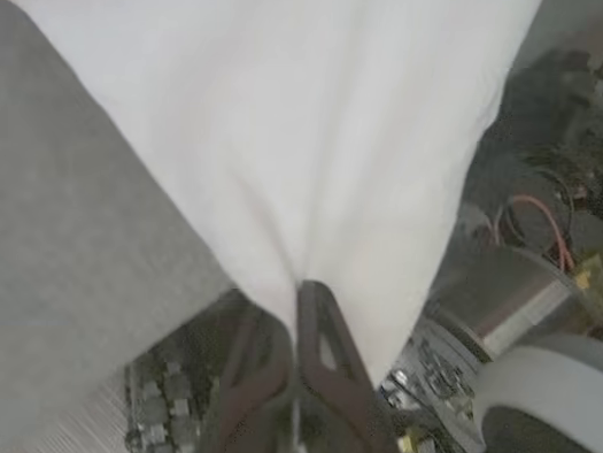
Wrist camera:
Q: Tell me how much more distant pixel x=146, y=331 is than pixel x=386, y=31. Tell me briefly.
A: 9.8 cm, approximately.
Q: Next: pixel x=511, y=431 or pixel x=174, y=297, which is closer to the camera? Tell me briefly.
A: Pixel x=174, y=297.
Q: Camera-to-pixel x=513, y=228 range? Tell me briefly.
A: 57.6 cm from the camera.
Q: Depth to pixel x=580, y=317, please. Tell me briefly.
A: It's 43.4 cm away.
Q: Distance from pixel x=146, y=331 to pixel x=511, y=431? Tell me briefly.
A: About 18.2 cm apart.
